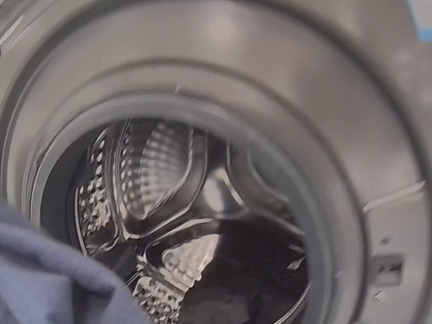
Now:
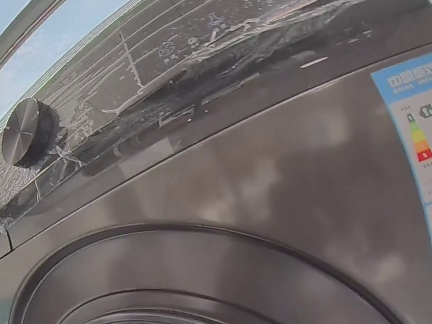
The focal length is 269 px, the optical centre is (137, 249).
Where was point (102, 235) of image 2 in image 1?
[91, 10]
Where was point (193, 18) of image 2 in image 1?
out of view
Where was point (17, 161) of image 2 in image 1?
out of view
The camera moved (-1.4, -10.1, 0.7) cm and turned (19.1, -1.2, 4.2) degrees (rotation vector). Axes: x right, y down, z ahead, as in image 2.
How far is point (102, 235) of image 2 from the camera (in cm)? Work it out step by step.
In image 1: (91, 10)
Lens distortion: too large to triangulate
Depth ~ 19.8 cm
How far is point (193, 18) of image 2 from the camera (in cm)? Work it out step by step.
In image 1: out of view, so can't triangulate
Depth ~ 12.8 cm
